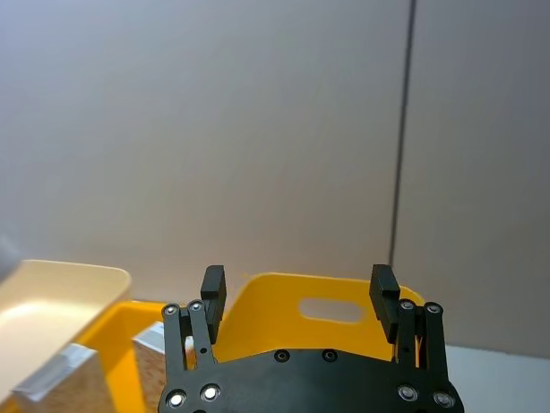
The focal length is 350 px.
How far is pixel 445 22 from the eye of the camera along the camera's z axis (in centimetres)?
35.4

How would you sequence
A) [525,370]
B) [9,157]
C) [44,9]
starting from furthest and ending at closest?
[9,157]
[44,9]
[525,370]

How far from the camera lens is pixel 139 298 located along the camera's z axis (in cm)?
59.6

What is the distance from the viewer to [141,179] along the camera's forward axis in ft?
1.682

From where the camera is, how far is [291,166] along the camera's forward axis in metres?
0.449

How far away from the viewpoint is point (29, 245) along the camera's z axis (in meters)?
0.617

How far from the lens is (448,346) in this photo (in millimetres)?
474

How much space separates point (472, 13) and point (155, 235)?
0.489 metres

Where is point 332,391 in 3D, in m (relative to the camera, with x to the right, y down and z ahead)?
(0.018, 0.057, 0.108)

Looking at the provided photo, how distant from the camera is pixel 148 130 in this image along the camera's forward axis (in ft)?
1.584

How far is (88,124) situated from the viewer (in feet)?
1.651

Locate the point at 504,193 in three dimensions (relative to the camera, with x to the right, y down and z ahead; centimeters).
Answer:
(26.1, -1.5, 39.4)

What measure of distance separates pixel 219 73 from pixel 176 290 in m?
0.342

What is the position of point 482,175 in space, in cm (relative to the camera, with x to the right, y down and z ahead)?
(23.5, -3.6, 39.4)

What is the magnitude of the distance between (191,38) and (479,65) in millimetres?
326

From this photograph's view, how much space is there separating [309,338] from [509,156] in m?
0.315

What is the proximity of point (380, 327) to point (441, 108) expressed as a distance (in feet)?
0.855

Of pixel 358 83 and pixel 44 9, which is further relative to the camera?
pixel 44 9

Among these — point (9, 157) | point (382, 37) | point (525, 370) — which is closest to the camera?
point (382, 37)

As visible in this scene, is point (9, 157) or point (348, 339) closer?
point (348, 339)

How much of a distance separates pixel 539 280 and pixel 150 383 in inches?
18.08

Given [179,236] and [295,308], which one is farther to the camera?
[179,236]

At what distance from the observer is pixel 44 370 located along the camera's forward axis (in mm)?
316
